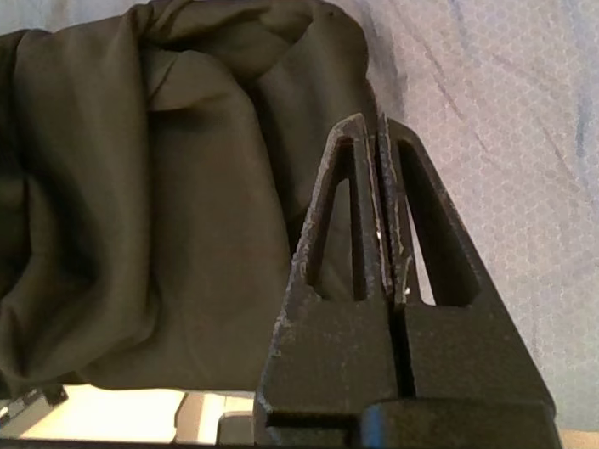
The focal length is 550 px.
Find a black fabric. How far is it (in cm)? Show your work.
Location: (44, 182)
Opposite edges: (69, 28), (81, 381)
Span in the image = √((81 − 69)² + (381 − 28)²) = 353 px
Actual span ≈ 26.0 cm
Distance = focal length × actual span ÷ span in the image = 550 × 26.0 ÷ 353 = 40.5 cm
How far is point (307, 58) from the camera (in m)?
0.36
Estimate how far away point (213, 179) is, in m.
0.37
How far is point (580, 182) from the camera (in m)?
0.33
